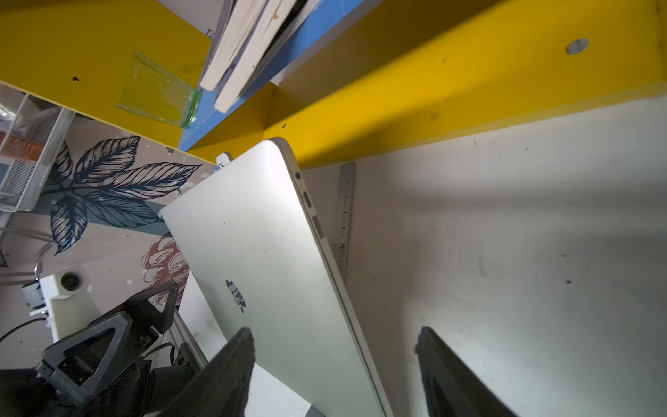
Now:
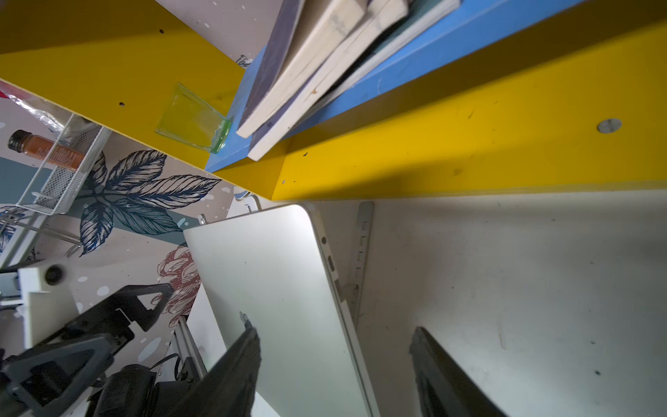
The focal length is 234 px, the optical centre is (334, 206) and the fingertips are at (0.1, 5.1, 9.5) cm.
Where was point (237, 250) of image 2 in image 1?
[216, 214]
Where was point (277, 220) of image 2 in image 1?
[250, 164]
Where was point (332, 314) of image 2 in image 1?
[313, 253]
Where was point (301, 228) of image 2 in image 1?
[273, 166]
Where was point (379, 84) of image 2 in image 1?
[342, 2]
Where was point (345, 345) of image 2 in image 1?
[329, 282]
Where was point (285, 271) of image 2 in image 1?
[263, 220]
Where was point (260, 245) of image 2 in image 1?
[236, 199]
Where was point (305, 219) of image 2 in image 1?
[277, 155]
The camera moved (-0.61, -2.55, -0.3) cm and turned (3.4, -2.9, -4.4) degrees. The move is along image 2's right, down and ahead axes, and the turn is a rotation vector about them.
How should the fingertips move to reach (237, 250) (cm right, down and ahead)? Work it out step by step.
In image 1: (216, 214)
Lens distortion: small, but non-square pixels can throw off triangulation
Depth: about 20.2 cm
Right of the camera: about -8.4 cm
Down from the camera: about 3.6 cm
From the fingertips = (right, down, depth) - fingertips = (-8.4, 3.6, 20.2) - (0.1, 5.1, 9.5) = (-8.5, -1.5, 10.7) cm
Would the fingertips close on that exact spot? no
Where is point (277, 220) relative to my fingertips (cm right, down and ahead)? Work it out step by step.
In image 1: (250, 164)
Lens distortion: small, but non-square pixels can throw off triangulation
Depth: about 14.1 cm
Right of the camera = (x - centre x) * depth / focal length = (277 - 334) * 14.1 / 234 = -3.4 cm
Down from the camera = (y - centre y) * depth / focal length = (220 - 206) * 14.1 / 234 = 0.8 cm
From the fingertips = (right, down, depth) - fingertips = (-3.4, 0.8, 14.1) - (0.1, 5.1, 9.5) = (-3.5, -4.3, 4.6) cm
Would the fingertips close on that exact spot? no
